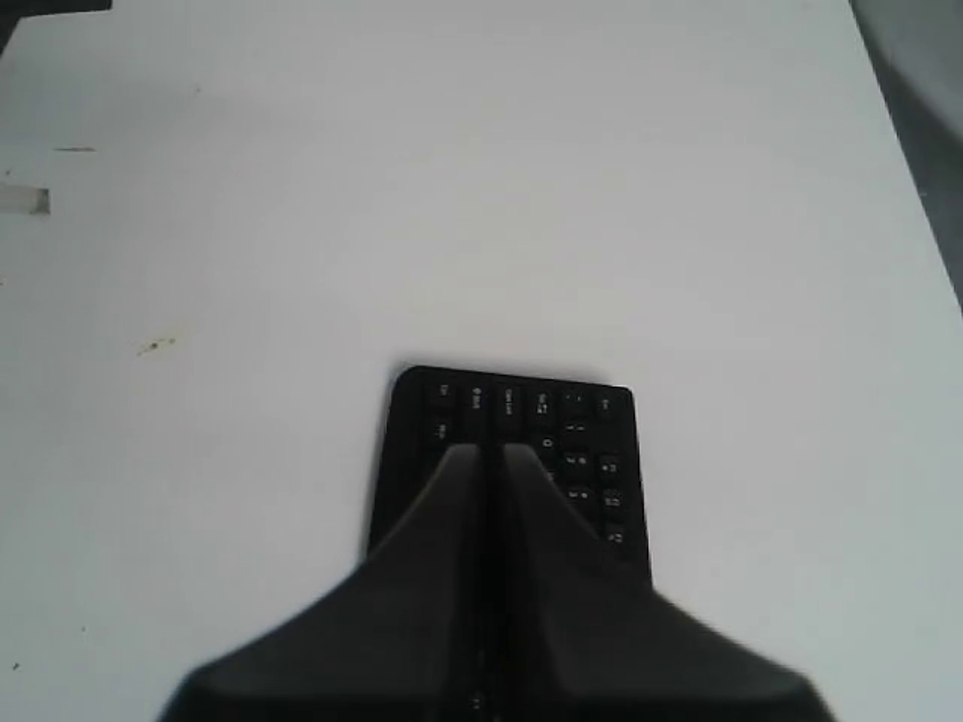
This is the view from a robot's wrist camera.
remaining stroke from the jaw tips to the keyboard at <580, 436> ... 27 cm
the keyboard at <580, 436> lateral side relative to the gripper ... Right
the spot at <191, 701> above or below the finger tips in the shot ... Below
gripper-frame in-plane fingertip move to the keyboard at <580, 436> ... 6 cm to the right, then 13 cm down
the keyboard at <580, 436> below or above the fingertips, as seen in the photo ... Above
